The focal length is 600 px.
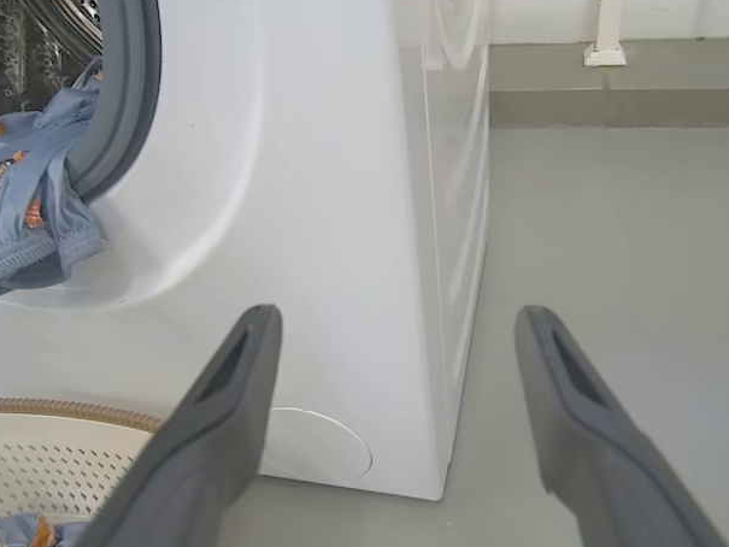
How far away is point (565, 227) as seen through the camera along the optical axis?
724 millimetres

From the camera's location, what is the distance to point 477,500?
1.603ft

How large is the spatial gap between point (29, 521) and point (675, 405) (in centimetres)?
55.1

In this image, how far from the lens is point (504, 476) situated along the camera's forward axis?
50.0 centimetres

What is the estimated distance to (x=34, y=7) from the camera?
2.076 feet

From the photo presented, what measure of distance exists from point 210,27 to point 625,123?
76.6 centimetres

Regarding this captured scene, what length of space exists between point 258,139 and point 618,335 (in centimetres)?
44.4

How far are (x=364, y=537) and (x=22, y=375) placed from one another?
1.016 ft

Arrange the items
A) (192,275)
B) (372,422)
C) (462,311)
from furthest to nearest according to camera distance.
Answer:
(462,311) > (372,422) > (192,275)

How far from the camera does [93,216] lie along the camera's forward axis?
383mm

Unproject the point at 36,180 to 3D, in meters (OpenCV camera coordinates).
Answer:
(-0.193, -0.055, 0.350)

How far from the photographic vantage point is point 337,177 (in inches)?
11.54

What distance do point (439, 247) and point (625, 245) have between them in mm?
406

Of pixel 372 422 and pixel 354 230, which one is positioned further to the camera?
pixel 372 422

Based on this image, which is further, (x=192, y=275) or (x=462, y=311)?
(x=462, y=311)

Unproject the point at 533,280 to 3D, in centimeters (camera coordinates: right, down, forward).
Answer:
(19.0, 0.7, 66.7)

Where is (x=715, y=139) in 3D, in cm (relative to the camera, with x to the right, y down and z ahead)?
(49.4, -18.9, 80.9)

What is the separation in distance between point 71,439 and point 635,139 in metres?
0.79

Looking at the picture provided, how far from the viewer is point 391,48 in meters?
0.24

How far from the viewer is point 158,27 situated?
288 mm

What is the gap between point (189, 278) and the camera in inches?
14.62

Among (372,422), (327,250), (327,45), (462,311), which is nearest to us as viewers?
(327,45)
